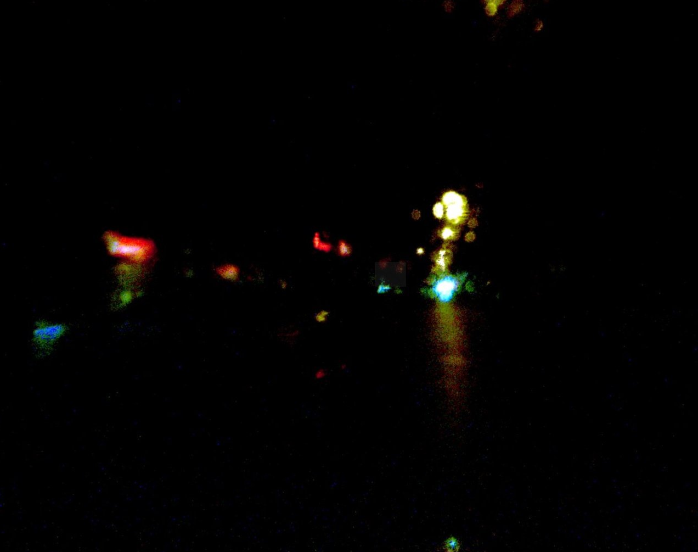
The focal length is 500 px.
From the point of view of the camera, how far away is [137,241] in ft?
63.9

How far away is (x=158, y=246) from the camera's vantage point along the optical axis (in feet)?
67.6

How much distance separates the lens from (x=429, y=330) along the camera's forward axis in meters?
17.0

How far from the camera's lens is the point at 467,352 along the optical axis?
11.5m
